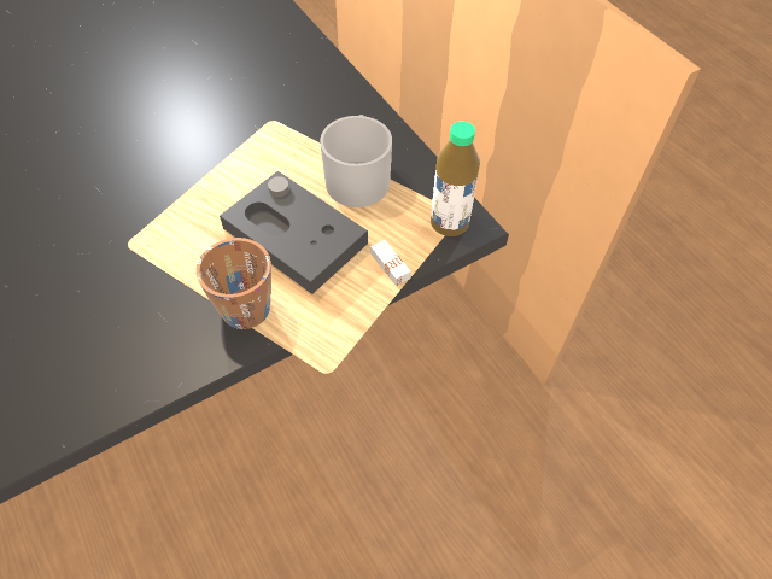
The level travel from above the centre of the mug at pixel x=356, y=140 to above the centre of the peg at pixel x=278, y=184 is 117 millimeters.
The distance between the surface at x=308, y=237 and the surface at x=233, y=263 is 111 millimeters.
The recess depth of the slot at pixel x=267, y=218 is 16 millimeters.
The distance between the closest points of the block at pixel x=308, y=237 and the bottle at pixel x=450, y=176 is 95 millimeters.
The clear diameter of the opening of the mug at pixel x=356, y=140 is 91 millimeters.
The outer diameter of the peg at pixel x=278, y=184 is 29 millimeters.
